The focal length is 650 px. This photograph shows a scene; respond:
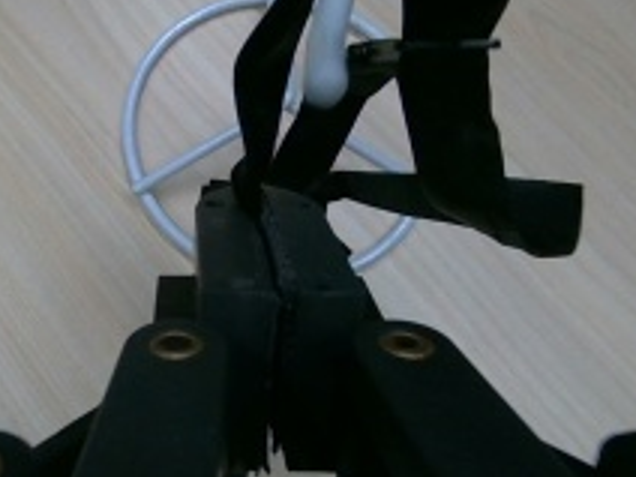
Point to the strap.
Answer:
(448, 67)

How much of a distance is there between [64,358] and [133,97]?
11.4 cm

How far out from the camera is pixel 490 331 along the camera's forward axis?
0.932 ft

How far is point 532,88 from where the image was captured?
0.321 meters

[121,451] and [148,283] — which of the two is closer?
[121,451]

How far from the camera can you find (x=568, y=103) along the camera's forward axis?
32.2 cm

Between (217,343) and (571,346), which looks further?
(571,346)

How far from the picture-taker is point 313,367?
0.274 feet

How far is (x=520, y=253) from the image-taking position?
0.296m

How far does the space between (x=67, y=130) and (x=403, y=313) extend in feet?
0.525

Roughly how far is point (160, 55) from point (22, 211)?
0.093 m

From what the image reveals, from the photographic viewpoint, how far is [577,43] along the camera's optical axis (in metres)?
0.333

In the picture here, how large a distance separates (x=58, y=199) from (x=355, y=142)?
5.08 inches

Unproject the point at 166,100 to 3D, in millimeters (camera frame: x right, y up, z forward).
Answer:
(-67, 61, 278)

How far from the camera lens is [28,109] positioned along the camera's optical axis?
0.264m

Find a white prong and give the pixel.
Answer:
(337,7)

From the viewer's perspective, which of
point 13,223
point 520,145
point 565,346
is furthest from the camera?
point 520,145

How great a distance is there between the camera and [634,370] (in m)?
0.294

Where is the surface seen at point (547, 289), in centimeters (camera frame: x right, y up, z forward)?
(9.3, -2.1, 29.5)
